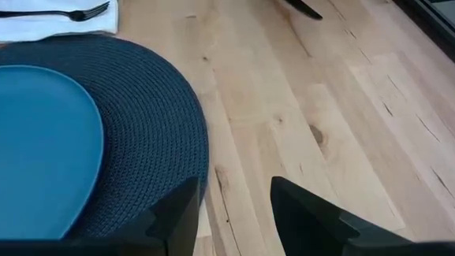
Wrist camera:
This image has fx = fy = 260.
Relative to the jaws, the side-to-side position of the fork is 8.4 inches left.
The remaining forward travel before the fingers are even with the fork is 13.1 inches.
